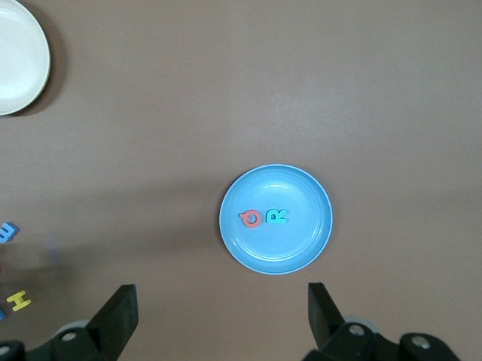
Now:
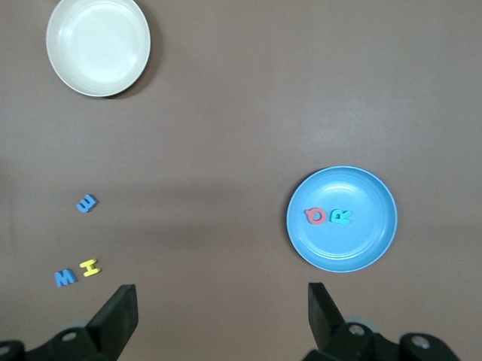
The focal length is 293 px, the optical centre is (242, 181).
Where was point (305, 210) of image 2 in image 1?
[239, 214]
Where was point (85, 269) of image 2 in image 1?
[13, 303]
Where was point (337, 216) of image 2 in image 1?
[273, 217]
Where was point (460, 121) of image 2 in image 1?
[386, 106]
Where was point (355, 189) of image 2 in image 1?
[288, 187]
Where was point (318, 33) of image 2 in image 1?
[232, 26]
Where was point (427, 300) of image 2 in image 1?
[373, 290]
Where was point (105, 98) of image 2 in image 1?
[9, 115]
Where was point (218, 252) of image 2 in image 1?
[154, 267]
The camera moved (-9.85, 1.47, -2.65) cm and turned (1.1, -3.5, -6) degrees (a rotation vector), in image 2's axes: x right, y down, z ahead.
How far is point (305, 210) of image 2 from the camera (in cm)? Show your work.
In image 1: (239, 214)
Lens distortion: small
Corrected for the turn = (239, 214) rotated by (-1.1, 3.5, 6) degrees = (253, 220)
Parallax in x = 253 - 305 = -52 px
Pixels from centre = 253 - 242 = 11 px
Depth = (focal length · move right - pixels from centre · move ahead) / parallax = (293 · (-9.85) - 11 · (-2.65)) / (-52) = (-2886.05 - (-29.15)) / (-52) = -2856.9 / (-52) = 54.9 cm
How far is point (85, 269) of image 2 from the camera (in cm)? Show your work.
In image 1: (13, 303)
Lens distortion: small
Corrected for the turn = (13, 303) rotated by (-1.1, 3.5, 6) degrees = (28, 281)
Parallax in x = 28 - 85 = -57 px
Pixels from centre = 28 - 242 = -214 px
Depth = (focal length · move right - pixels from centre · move ahead) / parallax = (293 · (-9.85) - (-214) · (-2.65)) / (-57) = (-2886.05 - 567.1) / (-57) = -3453.15 / (-57) = 60.6 cm
